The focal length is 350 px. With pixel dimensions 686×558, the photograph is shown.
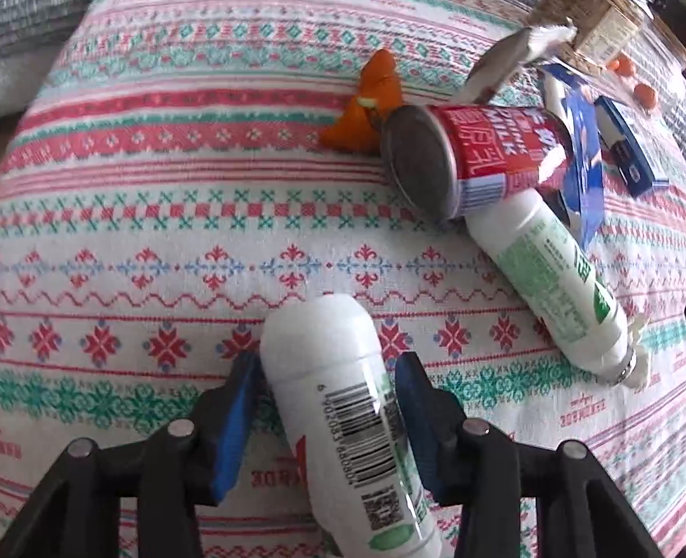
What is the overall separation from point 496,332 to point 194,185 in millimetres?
147

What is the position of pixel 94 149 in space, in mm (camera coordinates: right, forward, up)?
(-121, 131, 63)

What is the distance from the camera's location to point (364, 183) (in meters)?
0.154

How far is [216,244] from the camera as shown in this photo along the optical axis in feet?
0.430

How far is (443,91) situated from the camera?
0.189 metres

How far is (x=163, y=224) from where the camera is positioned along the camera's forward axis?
129 mm

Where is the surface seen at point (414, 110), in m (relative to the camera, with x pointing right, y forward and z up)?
(0.027, 0.118, 0.062)

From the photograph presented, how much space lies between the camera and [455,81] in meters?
0.197

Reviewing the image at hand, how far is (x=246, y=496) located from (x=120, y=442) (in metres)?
0.050

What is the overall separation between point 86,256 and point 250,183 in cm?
7.8

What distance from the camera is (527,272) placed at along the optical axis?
0.129 m

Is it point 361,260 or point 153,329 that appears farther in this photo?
point 361,260

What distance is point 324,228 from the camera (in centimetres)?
14.3

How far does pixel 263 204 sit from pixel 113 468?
112 millimetres

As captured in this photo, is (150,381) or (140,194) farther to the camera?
(140,194)

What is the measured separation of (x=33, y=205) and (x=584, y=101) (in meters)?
0.281

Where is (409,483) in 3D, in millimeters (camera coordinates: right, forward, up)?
(20, 87, -59)

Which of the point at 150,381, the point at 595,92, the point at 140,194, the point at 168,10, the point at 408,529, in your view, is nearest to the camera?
the point at 408,529

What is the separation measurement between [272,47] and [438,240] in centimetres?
14.8

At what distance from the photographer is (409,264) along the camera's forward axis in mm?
146

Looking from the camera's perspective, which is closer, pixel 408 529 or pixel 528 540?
pixel 408 529

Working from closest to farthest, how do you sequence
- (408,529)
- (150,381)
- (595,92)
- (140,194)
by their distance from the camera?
(408,529) → (150,381) → (140,194) → (595,92)

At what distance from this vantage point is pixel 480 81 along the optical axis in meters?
0.142
